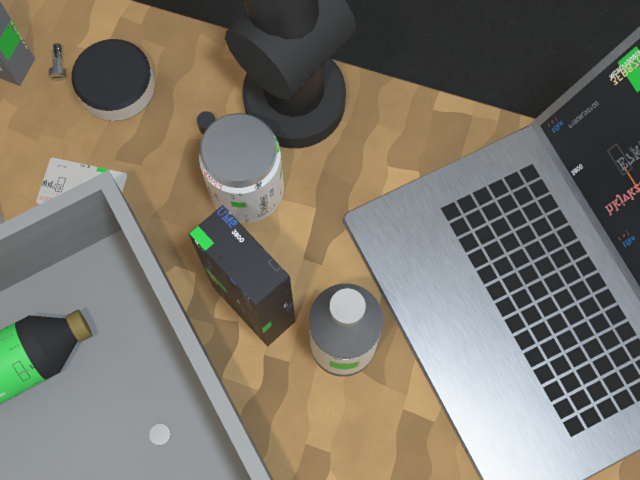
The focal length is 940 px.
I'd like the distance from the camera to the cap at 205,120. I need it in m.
I'd estimate 1.001 meters.
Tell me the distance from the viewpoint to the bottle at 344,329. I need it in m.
Maybe 0.802 meters.
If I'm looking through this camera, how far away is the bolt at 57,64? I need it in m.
The depth is 1.027 meters.
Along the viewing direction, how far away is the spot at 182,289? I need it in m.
Roughly 0.967 meters.
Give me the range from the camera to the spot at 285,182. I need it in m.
It's roughly 1.002 meters from the lens.
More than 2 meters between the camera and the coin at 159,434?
No.
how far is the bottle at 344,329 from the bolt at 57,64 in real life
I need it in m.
My estimate is 0.467 meters.
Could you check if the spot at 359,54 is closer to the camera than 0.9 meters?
No.
